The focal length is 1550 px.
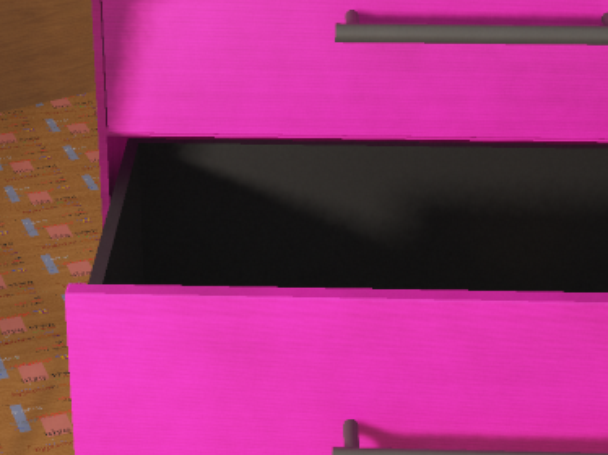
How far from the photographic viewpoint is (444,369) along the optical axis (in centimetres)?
79.4

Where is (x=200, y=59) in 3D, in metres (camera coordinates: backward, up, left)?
(-0.920, 0.100, 0.061)

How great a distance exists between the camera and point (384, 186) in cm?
103.7

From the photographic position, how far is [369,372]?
795mm

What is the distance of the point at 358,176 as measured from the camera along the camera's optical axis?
1.034 meters

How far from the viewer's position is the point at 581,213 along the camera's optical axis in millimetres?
1045

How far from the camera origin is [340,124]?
3.078 ft

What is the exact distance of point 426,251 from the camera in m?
1.058

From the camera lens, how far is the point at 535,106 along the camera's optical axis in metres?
0.933

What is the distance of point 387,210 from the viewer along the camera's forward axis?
1045 mm
